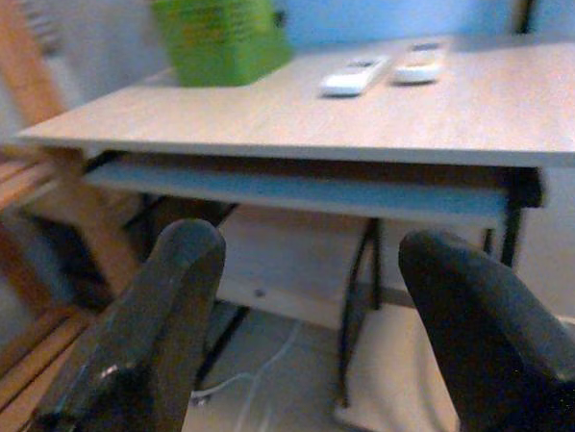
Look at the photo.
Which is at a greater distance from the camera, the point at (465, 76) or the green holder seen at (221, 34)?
The green holder seen at (221, 34).
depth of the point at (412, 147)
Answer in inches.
Roughly 13.0 in.
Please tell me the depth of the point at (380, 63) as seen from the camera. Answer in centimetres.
Roughly 52.8 cm.
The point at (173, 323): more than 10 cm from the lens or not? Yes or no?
No.
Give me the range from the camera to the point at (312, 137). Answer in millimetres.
Roughly 380 mm.
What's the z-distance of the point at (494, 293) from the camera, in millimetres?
Roughly 69 mm.
